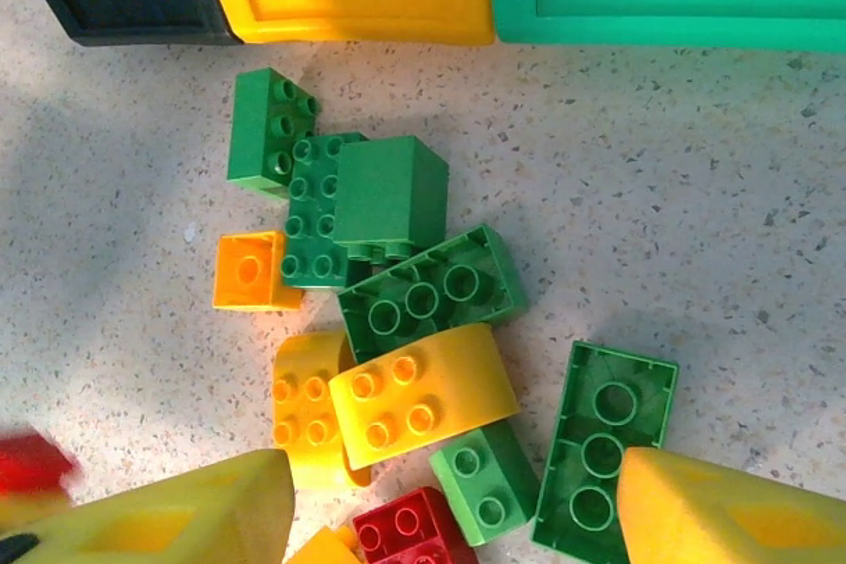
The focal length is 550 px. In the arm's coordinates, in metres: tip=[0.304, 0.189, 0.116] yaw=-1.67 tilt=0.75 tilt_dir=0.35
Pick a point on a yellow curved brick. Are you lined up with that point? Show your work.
Yellow curved brick: pixel (436, 388)
Spot straight below the gripper: (555, 435)
Error right in the picture ≈ -0.033 m
Error up in the picture ≈ 0.016 m
Picture right, in the arm's axes = (cos(yaw), sin(yaw)) = (cos(-1.67), sin(-1.67)) = (-0.099, -0.995)
Picture up, in the arm's axes = (-sin(yaw), cos(yaw)) = (0.995, -0.099)
Move = error right × picture right + error up × picture up = -0.033 × (-0.099, -0.995) + 0.016 × (0.995, -0.099) = (0.019, 0.031) m
New position = tip + move = (0.304, 0.189) + (0.019, 0.031) = (0.323, 0.220) m
Distance to move = √(0.019² + 0.031²) = 0.036 m
Lined up (within 0.02 m)? 0.036 ≥ 0.02, so no
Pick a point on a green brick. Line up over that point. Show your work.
Green brick: pixel (482, 470)
Spot straight below the gripper: (555, 435)
Error right in the picture ≈ -0.022 m
Error up in the picture ≈ -0.010 m
Picture right, in the arm's axes = (cos(yaw), sin(yaw)) = (cos(-1.67), sin(-1.67)) = (-0.099, -0.995)
Picture up, in the arm's axes = (-sin(yaw), cos(yaw)) = (0.995, -0.099)
Move = error right × picture right + error up × picture up = -0.022 × (-0.099, -0.995) + (-0.010) × (0.995, -0.099) = (-0.008, 0.023) m
New position = tip + move = (0.304, 0.189) + (-0.008, 0.023) = (0.296, 0.212) m
Distance to move = √((-0.008)² + 0.023²) = 0.024 m
Already lined up (within 0.02 m)? 0.024 ≥ 0.02, so no
